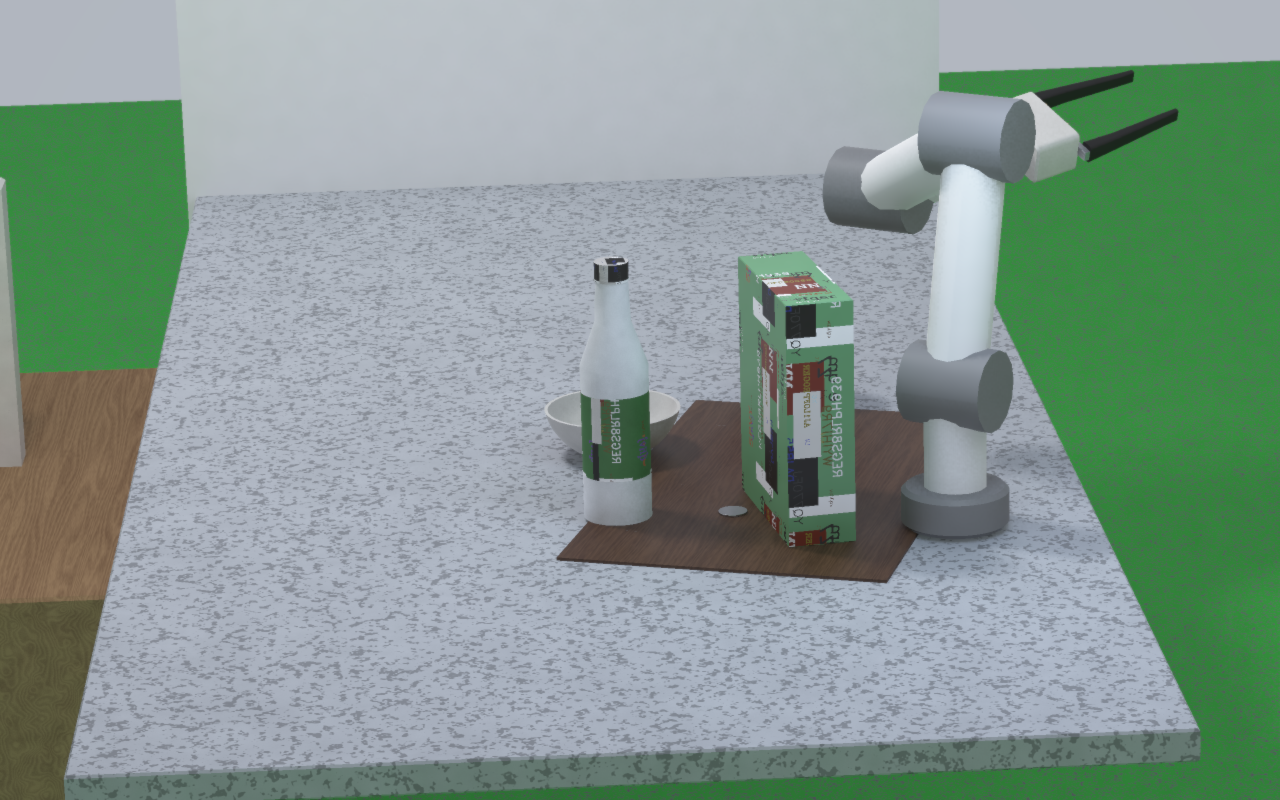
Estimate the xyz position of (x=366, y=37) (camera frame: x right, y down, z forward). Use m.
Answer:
(-0.314, -0.416, 4.695)

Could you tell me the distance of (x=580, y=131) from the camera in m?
4.74

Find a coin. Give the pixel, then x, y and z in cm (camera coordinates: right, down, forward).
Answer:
(732, 511), at (8.1, 9.8, 359.0)

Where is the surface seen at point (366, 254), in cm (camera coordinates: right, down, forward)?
(-29.9, -15.9, 447.3)

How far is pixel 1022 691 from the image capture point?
317.2 centimetres

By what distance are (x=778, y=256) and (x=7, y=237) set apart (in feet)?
4.75

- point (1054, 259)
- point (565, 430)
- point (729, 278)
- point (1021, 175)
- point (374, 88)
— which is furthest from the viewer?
point (1054, 259)

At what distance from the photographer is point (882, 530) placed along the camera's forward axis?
3537 millimetres

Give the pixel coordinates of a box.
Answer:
(797, 398)

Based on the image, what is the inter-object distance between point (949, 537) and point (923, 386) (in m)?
0.13

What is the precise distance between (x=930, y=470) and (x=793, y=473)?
0.13 m

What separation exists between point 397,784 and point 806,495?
1.866ft

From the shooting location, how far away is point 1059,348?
631.5 cm

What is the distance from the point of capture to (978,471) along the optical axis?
3517mm

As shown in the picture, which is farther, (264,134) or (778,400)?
(264,134)

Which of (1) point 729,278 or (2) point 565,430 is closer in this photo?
(2) point 565,430

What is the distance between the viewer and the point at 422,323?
13.798 feet

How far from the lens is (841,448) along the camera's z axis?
3.48 m

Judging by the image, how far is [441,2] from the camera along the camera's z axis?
468.7 cm
